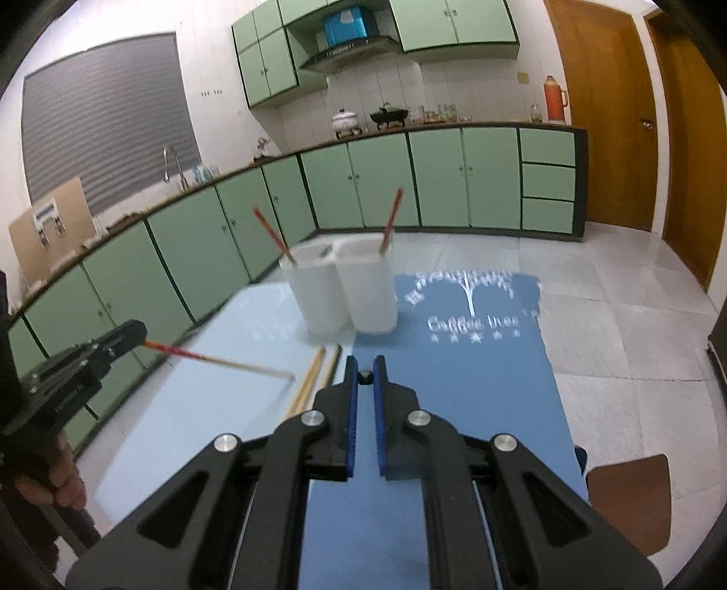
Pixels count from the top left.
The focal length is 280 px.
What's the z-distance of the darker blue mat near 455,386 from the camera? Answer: I'd estimate 30 cm.
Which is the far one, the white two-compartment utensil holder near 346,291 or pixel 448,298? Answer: Pixel 448,298, by depth.
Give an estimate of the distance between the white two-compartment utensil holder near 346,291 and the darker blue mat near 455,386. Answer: That's roughly 19 cm.
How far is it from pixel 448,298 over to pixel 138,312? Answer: The distance is about 152 cm.
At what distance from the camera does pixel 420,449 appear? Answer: Roughly 7 cm.
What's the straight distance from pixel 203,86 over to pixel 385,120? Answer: They're about 165 cm apart.
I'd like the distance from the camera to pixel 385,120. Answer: Approximately 183 cm.
